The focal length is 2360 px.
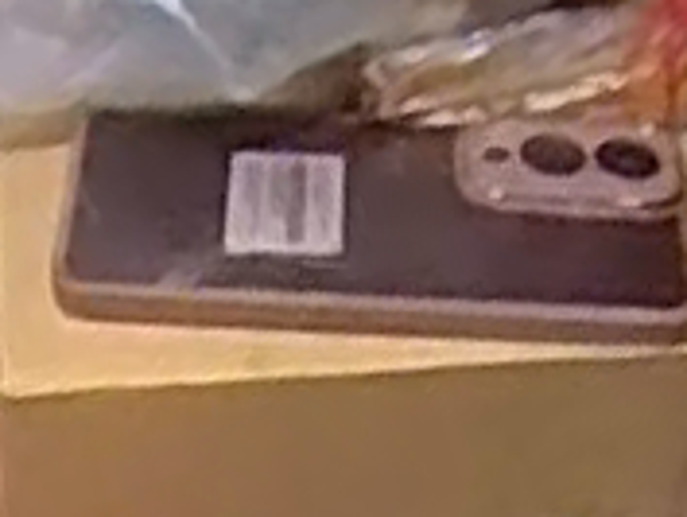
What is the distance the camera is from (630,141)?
0.648 metres

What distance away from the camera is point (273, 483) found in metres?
0.613

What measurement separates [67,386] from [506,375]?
4.35 inches

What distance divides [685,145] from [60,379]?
17.9cm

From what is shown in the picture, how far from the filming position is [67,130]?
2.105ft

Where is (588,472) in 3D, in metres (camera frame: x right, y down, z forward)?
(0.063, 0.055, 0.622)

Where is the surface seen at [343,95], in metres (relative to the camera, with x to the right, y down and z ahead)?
(0.000, -0.044, 0.643)

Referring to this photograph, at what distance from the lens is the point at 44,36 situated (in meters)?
0.621

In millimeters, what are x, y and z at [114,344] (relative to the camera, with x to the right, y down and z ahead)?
(-58, 22, 595)

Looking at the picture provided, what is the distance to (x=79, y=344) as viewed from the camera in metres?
0.593

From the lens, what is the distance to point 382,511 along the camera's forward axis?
625 millimetres

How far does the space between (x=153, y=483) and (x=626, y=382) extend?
4.82 inches

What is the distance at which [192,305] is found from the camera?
0.601m

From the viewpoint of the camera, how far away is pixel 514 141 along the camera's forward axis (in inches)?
25.48

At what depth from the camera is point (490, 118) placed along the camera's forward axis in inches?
25.35
